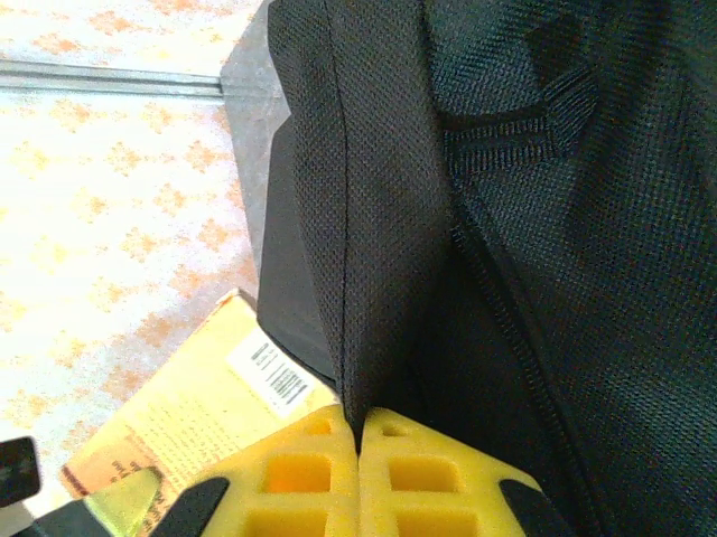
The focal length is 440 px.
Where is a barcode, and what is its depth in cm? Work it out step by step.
Location: (277, 379)
Endpoints: (242, 343), (300, 402)
Span in pixels = √((300 - 242)² + (402 - 343)²) = 83 px
True span ≈ 5.6 cm
Depth = focal length × true span / span in pixels = 440 × 5.6 / 83 = 29.7 cm
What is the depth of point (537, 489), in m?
0.062
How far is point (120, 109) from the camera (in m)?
0.708
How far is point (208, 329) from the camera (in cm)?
30.0
